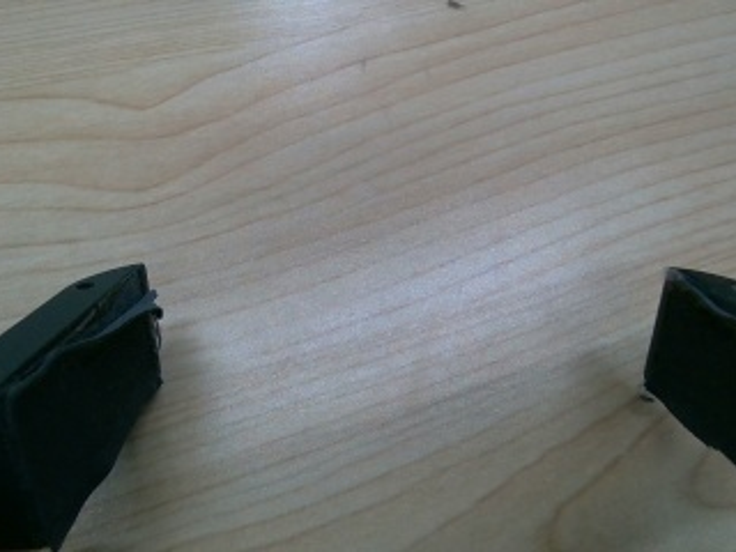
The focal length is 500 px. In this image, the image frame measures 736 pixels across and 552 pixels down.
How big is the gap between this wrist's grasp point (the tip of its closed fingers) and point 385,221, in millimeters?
15

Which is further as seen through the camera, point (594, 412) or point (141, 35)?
point (141, 35)

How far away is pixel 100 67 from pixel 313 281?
85mm

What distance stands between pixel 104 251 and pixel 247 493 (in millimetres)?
61

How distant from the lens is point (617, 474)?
0.097 meters

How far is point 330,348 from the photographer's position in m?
0.104

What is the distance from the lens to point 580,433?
10.0 centimetres

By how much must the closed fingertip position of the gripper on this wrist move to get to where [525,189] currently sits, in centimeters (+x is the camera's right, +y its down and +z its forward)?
(3.2, -2.3, 1.0)

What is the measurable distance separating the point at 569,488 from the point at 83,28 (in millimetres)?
165

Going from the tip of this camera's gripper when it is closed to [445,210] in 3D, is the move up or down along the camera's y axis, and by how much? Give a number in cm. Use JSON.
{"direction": "up", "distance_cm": 1.7}

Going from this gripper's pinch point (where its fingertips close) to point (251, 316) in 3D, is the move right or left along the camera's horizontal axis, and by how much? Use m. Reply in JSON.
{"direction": "left", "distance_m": 0.031}

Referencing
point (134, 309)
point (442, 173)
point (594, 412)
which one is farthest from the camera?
point (442, 173)

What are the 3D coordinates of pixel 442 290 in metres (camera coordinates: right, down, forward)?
(0.016, 0.003, 0.110)

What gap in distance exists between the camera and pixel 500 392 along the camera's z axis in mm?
102

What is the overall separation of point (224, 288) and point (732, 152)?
130mm

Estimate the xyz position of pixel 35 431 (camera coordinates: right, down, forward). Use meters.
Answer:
(-0.039, 0.018, 0.057)

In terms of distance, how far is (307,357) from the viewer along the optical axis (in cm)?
10.3

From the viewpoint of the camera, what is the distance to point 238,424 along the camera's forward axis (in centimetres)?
9.7

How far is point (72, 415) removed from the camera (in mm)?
64

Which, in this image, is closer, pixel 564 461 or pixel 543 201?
pixel 564 461

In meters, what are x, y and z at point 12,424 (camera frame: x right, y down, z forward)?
(-0.040, 0.017, 0.054)

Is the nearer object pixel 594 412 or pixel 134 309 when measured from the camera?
pixel 134 309

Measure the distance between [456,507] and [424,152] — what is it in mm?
80

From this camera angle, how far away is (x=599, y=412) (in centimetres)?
10.2

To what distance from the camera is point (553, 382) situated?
0.104 meters

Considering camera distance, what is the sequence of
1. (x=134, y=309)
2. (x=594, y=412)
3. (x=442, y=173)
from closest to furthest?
(x=134, y=309), (x=594, y=412), (x=442, y=173)
